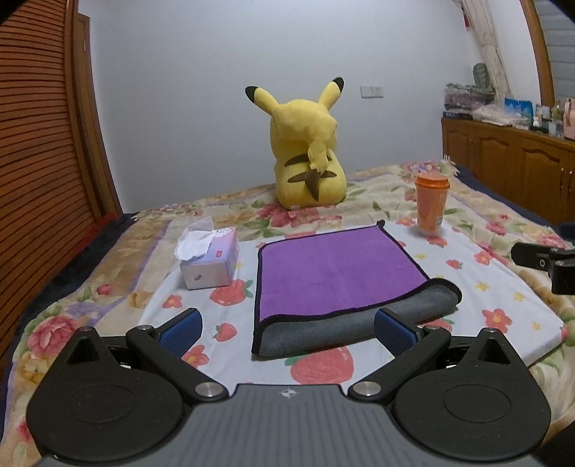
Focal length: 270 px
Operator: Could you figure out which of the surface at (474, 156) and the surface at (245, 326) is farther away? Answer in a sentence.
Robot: The surface at (474, 156) is further.
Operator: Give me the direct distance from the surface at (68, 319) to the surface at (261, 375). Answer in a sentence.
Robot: It's about 0.41 m.
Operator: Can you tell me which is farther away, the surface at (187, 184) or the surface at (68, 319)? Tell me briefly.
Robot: The surface at (187, 184).
